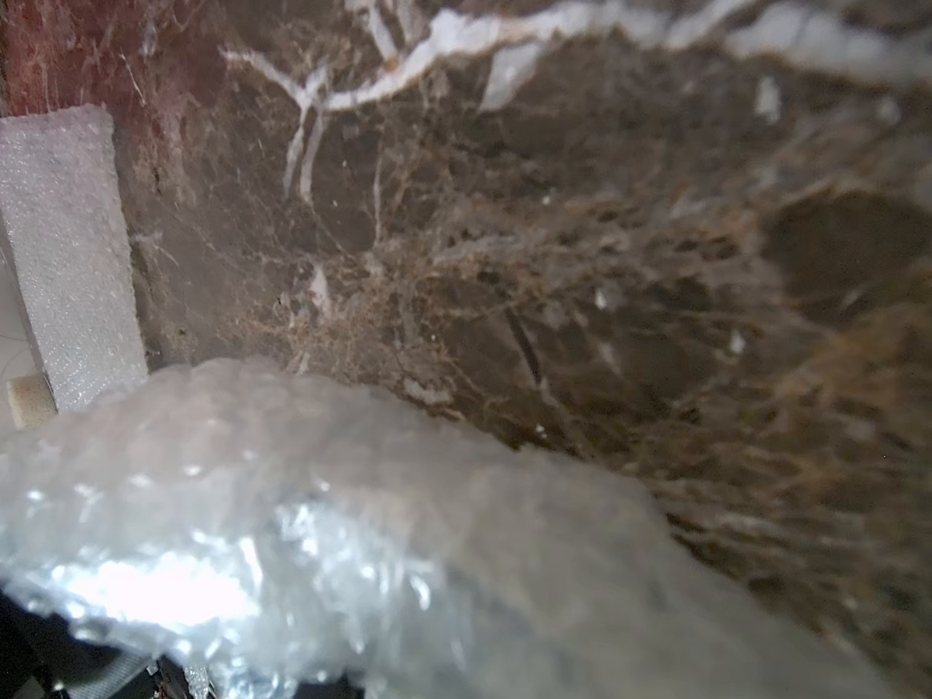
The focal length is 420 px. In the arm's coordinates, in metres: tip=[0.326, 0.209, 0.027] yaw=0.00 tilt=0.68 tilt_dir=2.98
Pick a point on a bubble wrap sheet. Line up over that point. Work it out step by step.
Bubble wrap sheet: pixel (51, 163)
Where the gripper would land: (472, 542)
Offset right in the picture: about -0.291 m
Offset up in the picture: about 0.101 m
Picture right, in the arm's axes = (cos(yaw), sin(yaw)) = (cos(0.00), sin(0.00)) = (1.000, 0.000)
Picture up, in the arm's axes = (-sin(yaw), cos(yaw)) = (0.000, 1.000)
Move = offset right * picture right + offset up * picture up = -0.291 * (1.000, 0.000) + 0.101 * (0.000, 1.000) = (-0.291, 0.101) m
Target = tip + move = (0.326, 0.209) + (-0.291, 0.101) = (0.035, 0.310) m
Length of the move = sqrt((-0.291)^2 + 0.101^2) = 0.308 m
Already lined up (within 0.02 m)? 0.308 >= 0.02, so no
